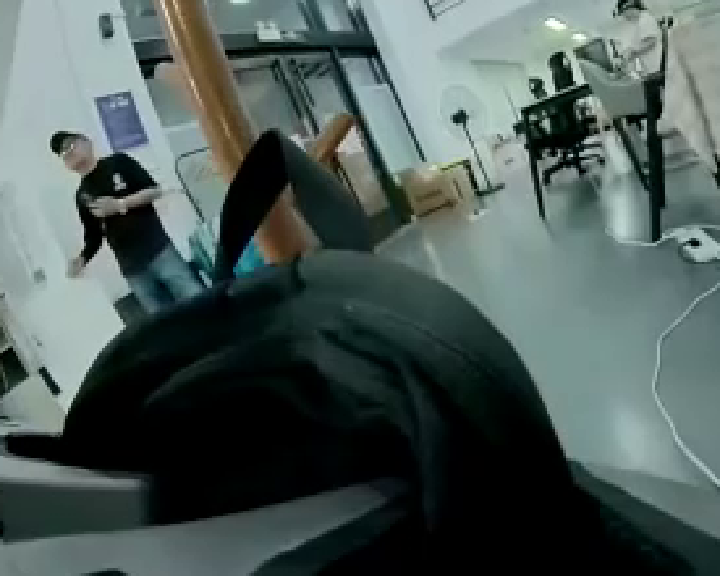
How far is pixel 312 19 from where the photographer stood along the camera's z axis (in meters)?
4.526

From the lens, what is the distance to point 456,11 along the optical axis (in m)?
4.929

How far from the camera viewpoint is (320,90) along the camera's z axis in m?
4.490

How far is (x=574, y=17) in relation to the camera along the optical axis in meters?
3.896

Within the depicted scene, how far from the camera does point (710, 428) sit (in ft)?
1.649

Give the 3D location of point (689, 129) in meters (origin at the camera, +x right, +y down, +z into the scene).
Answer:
(0.901, -0.468, 0.799)

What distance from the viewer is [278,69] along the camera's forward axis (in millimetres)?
4186

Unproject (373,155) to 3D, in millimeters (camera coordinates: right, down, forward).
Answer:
(104, -1601, 4774)

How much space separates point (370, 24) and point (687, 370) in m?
5.678

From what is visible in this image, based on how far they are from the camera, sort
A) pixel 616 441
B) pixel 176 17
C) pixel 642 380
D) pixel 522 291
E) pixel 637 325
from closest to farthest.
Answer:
pixel 176 17 < pixel 616 441 < pixel 642 380 < pixel 637 325 < pixel 522 291

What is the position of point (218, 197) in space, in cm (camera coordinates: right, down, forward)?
(-124.7, -75.8, 354.0)

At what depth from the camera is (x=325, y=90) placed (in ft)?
14.894

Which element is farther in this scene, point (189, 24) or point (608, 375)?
point (608, 375)

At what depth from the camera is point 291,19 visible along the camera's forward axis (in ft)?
14.476

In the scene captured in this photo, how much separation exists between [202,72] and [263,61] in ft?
14.939

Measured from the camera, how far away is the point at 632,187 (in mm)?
1988

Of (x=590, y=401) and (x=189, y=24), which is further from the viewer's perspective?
(x=590, y=401)

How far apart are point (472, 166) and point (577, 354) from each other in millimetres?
4278

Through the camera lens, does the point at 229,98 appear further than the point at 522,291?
No

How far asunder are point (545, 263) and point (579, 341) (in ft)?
2.462

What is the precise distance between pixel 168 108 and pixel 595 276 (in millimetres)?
3756

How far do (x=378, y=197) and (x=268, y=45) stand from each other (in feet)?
6.877

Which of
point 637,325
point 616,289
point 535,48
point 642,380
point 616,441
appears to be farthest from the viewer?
point 535,48
